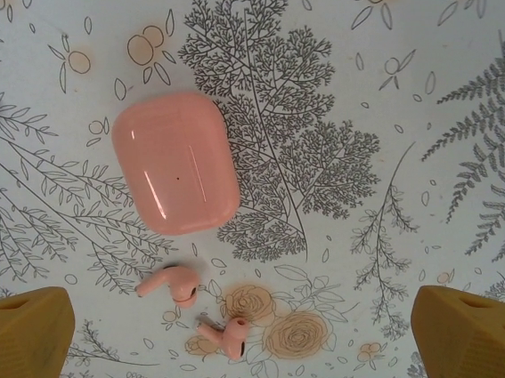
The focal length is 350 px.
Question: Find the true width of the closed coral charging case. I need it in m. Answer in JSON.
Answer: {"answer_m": 0.04}

